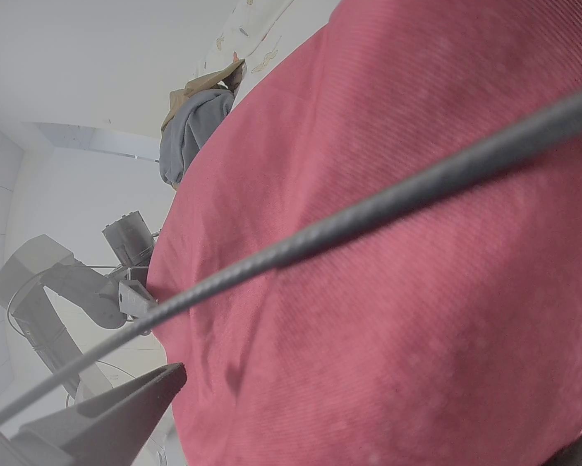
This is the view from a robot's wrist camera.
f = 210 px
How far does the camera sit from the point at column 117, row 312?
0.223m
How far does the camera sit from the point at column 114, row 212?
2.351m
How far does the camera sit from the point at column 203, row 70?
0.848m
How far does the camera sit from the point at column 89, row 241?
1.970m
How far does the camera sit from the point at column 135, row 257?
0.216m
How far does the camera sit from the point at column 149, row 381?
0.057m
